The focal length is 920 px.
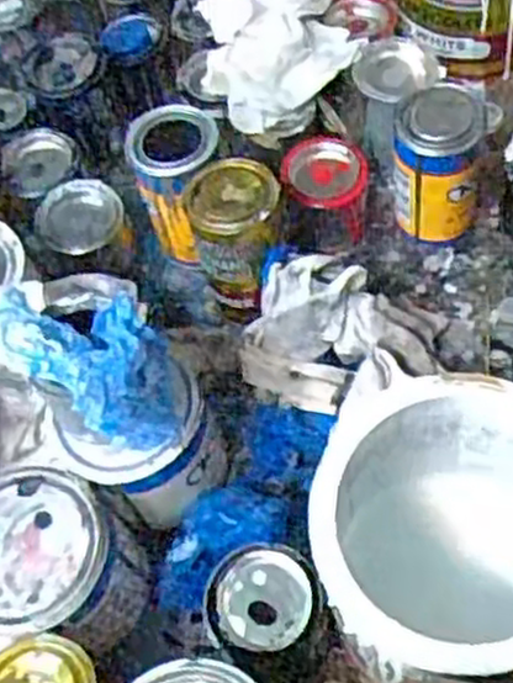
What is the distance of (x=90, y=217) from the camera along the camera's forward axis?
79.1cm

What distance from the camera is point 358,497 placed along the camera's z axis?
0.650 metres

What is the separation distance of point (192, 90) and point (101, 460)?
379mm

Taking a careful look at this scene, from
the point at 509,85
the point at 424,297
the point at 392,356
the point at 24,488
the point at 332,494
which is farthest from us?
the point at 509,85

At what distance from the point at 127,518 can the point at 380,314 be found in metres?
0.242

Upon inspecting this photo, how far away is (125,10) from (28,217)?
0.840 feet

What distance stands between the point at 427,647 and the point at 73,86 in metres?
0.585

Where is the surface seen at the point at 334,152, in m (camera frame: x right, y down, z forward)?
(0.067, -0.162, 0.785)

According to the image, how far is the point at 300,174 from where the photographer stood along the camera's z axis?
778 millimetres

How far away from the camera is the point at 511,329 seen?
2.507 feet

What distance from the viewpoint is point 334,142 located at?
2.575 ft

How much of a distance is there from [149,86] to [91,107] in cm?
6.1

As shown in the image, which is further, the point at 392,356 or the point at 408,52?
the point at 408,52

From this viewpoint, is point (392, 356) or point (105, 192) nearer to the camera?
point (392, 356)

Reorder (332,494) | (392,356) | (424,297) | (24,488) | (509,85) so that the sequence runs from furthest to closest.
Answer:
1. (509,85)
2. (424,297)
3. (392,356)
4. (24,488)
5. (332,494)

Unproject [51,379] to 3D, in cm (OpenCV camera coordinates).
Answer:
(-11.9, 2.2, 55.1)

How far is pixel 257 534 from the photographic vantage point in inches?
25.92

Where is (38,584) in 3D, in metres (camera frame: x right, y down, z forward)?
(-0.132, 0.149, 0.581)

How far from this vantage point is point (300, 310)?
0.699m

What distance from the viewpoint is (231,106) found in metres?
0.803

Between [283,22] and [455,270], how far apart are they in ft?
0.883

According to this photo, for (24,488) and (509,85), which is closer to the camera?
(24,488)

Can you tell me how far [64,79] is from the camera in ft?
2.731
